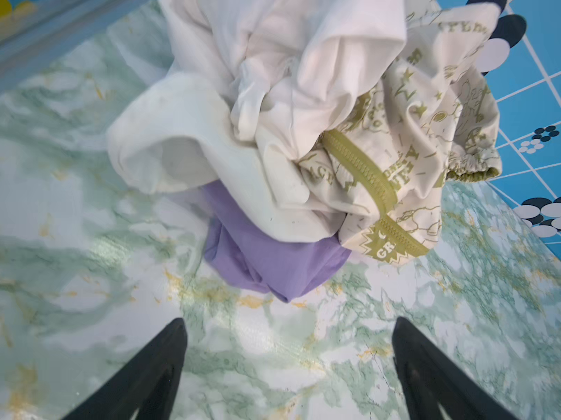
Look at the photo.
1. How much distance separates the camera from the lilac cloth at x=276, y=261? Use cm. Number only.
21.2
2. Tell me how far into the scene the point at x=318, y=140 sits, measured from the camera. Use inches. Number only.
7.7
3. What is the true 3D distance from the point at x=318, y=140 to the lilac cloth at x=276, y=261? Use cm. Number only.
10.5
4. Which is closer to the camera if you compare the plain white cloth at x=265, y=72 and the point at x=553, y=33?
plain white cloth at x=265, y=72
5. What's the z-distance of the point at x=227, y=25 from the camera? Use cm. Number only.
16.7
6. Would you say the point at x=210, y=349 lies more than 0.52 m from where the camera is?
no
